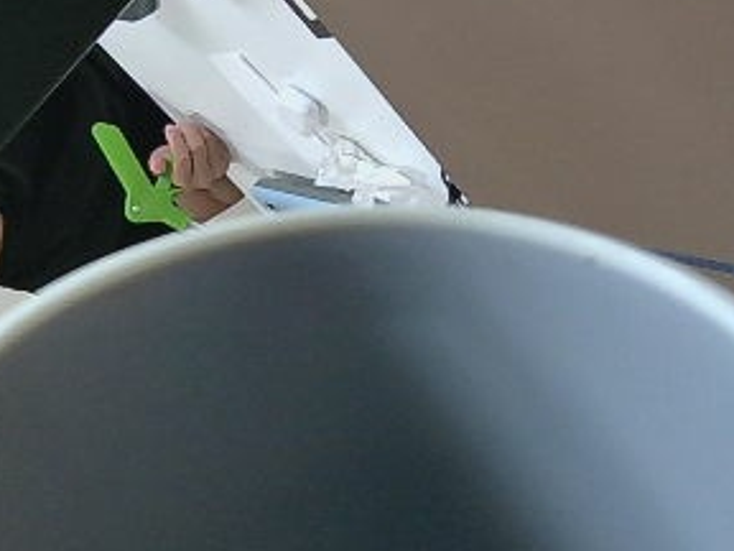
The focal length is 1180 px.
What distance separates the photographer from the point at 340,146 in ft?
3.788

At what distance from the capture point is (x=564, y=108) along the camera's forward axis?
0.637m

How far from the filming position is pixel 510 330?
0.145 m

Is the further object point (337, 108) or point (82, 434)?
point (337, 108)

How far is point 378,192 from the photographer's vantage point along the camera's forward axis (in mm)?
1182

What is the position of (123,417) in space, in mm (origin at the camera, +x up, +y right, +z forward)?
(-16, -28, 135)

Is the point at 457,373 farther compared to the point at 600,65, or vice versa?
the point at 600,65

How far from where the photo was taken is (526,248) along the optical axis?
138mm

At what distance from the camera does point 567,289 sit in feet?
0.451

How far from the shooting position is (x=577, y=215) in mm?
741

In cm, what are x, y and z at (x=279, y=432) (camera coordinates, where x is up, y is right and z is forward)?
(-1.9, -1.1, 14.7)

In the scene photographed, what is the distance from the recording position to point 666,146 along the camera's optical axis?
0.610m

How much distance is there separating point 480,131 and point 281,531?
0.586 m

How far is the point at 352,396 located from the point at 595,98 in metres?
0.489

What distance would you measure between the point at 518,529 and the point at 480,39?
0.502m

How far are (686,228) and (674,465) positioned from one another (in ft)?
1.818

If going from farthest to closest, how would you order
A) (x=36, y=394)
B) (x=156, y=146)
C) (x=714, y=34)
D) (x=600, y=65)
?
(x=156, y=146)
(x=600, y=65)
(x=714, y=34)
(x=36, y=394)

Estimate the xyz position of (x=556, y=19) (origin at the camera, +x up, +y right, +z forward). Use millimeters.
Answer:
(124, 91, 571)

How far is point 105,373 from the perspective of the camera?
132mm

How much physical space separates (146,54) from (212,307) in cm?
119.6

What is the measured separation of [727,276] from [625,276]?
1.927 ft

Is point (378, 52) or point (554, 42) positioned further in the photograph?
point (378, 52)

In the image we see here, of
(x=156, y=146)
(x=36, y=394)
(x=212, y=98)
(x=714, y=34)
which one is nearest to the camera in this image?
(x=36, y=394)
